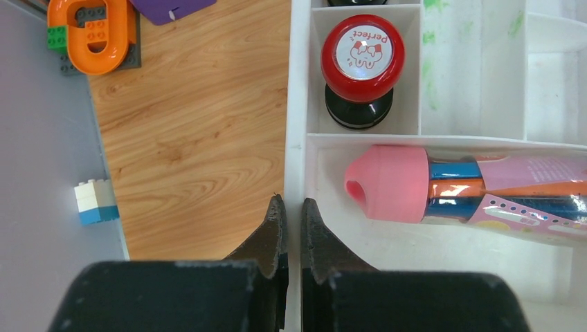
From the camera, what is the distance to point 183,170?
425 millimetres

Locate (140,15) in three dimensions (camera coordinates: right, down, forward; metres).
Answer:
(-0.237, -0.230, 0.443)

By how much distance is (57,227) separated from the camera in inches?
15.50

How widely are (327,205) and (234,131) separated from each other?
262 mm

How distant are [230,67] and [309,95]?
12.47 inches

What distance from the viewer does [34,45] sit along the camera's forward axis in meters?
0.427

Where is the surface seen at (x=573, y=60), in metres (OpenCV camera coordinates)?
(0.167, -0.066, 0.179)

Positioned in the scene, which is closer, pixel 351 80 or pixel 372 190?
pixel 351 80

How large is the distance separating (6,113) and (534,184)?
0.532m

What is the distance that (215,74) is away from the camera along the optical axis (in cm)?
42.5

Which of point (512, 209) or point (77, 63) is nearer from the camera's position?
point (512, 209)

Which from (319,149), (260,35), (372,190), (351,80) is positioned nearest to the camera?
(351,80)

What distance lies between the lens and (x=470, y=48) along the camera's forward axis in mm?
185

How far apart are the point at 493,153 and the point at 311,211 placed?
105mm

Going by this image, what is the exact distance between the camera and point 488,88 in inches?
6.99

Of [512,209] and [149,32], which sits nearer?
[512,209]

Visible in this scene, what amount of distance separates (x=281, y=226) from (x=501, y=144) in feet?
0.383

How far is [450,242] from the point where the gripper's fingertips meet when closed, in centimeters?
10.5

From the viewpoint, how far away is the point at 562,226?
0.459 ft

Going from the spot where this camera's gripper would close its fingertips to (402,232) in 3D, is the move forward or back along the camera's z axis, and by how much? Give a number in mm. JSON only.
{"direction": "forward", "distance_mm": 37}

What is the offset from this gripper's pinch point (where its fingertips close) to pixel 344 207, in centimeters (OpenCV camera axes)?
(3.1, 0.7, 4.0)

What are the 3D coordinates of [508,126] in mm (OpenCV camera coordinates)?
(115, -23, 162)

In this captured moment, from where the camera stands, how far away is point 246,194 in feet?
1.348

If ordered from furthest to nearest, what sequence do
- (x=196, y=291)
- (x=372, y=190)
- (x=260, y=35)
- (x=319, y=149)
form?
1. (x=260, y=35)
2. (x=319, y=149)
3. (x=372, y=190)
4. (x=196, y=291)

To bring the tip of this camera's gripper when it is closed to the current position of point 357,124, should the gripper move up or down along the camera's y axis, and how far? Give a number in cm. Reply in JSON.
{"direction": "up", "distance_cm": 4.2}

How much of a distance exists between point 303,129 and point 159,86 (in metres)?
0.378

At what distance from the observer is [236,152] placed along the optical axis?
1.363 feet
